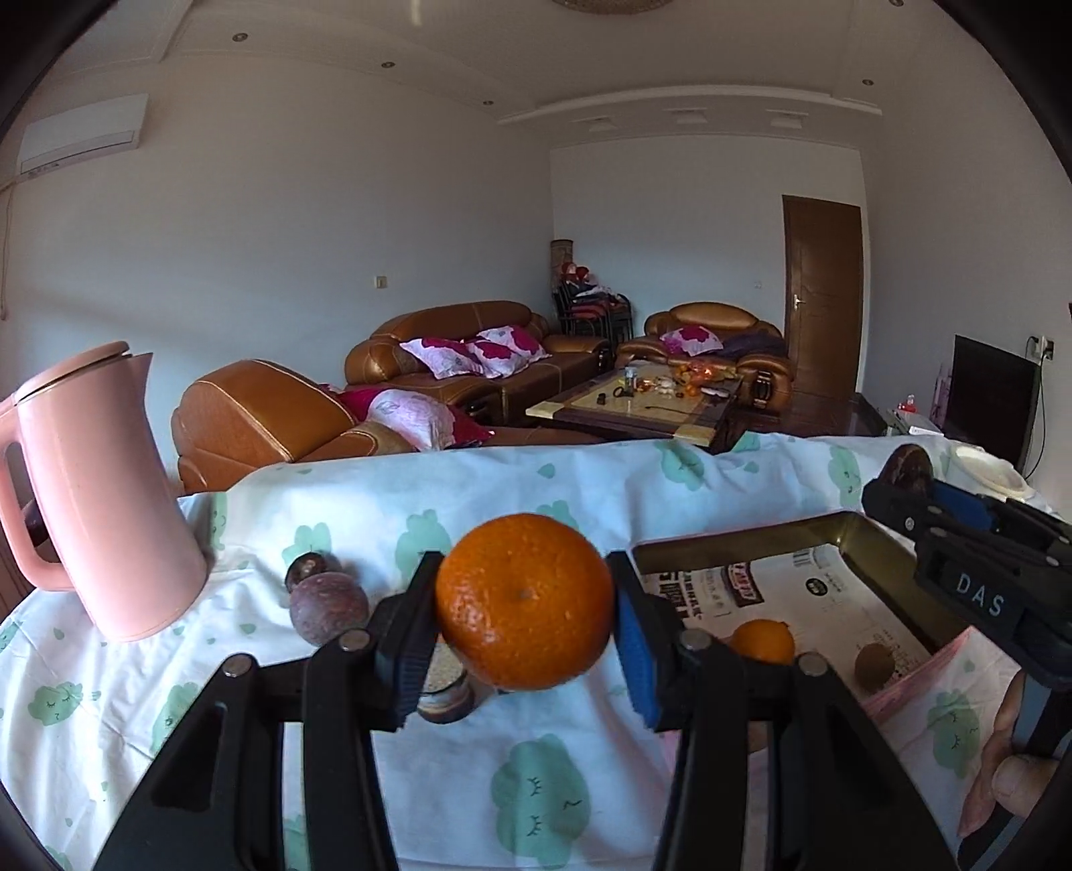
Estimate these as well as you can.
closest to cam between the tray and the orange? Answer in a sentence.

From the camera's viewpoint, the closer of the tray and the orange is the orange.

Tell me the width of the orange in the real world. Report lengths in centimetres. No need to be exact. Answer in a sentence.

To grasp the orange, the gripper must open about 4 cm.

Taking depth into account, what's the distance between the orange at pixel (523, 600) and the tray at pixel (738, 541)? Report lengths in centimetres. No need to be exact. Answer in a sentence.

In the real scene, the orange and the tray are separated by 21 cm, point to point.

